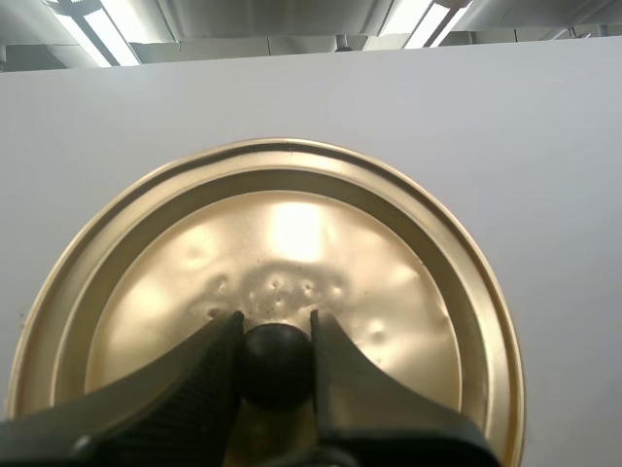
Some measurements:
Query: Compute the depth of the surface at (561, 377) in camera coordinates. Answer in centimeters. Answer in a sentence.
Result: The range from the camera to the surface at (561, 377) is 42.3 cm.
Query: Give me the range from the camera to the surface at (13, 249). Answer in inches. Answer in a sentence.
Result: The surface at (13, 249) sits 14.1 in from the camera.
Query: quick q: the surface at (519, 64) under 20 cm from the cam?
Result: no
